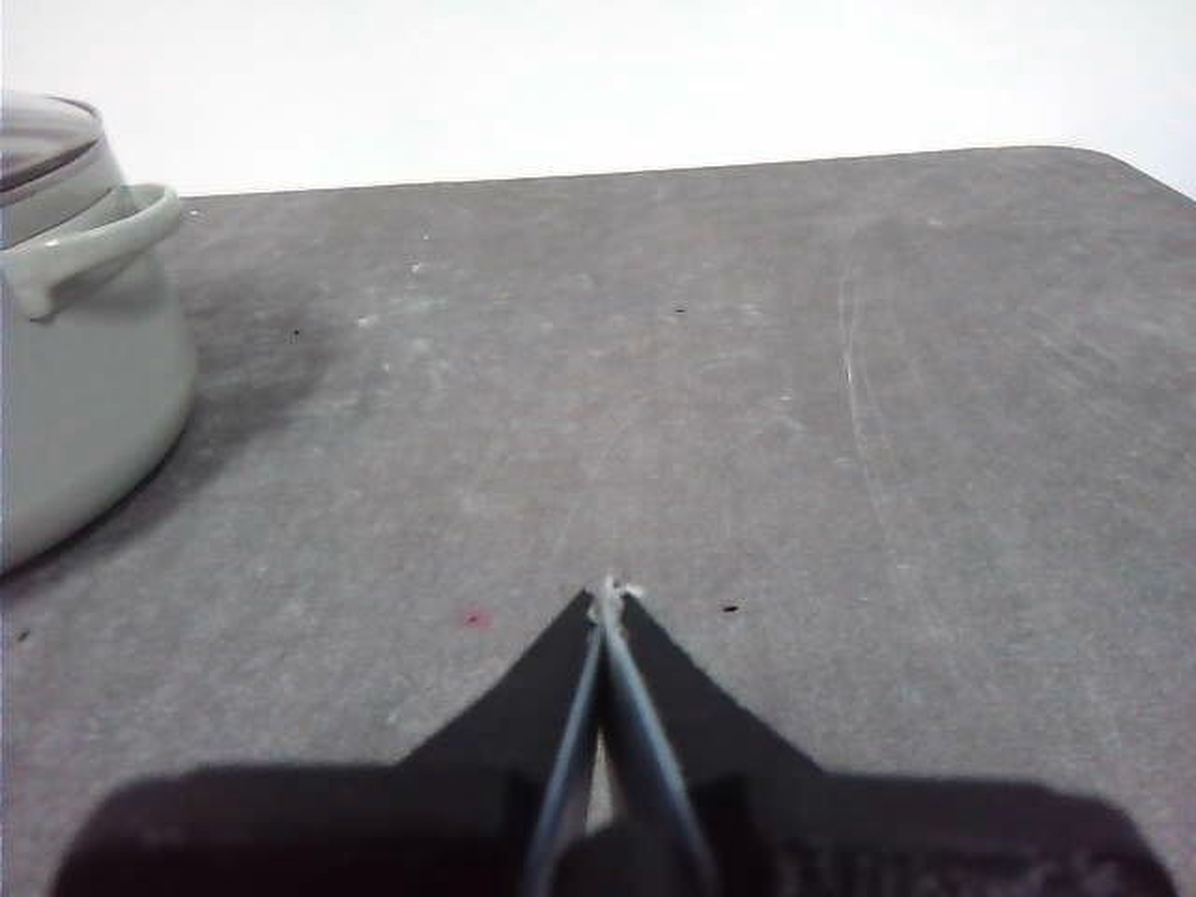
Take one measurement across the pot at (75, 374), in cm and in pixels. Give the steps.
Physical size ≈ 16.9 cm
Edge pixels: (98, 114), (98, 516)
Size in pixels = 516 − 114 = 402 px
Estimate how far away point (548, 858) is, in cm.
8.1
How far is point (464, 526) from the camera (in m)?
0.339
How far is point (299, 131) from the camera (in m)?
0.701
